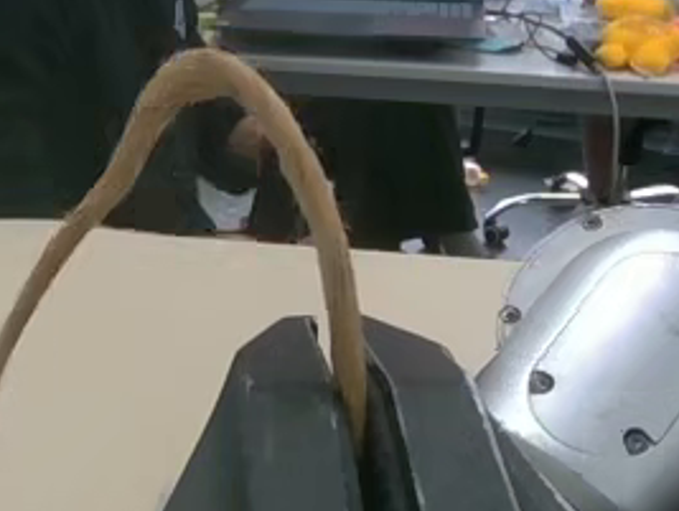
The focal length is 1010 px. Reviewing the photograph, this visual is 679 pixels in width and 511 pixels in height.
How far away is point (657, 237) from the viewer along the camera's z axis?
0.746 ft

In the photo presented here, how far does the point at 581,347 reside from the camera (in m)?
0.215

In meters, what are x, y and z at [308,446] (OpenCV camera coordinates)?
(-0.002, 0.014, 0.071)

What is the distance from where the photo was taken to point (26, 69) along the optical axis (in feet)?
2.682

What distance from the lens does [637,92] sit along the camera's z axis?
110.4 centimetres

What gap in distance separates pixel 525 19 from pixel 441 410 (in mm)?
1303

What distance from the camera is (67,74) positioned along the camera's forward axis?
0.848 meters

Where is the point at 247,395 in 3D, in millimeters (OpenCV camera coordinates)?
(-7, 11, 76)

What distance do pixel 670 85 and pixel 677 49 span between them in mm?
59

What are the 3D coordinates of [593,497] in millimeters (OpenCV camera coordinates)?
(49, 47, 200)

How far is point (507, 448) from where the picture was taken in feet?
0.243

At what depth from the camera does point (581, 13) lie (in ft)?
4.373

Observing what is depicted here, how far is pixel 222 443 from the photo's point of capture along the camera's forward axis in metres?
0.074

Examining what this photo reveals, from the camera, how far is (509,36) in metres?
1.232
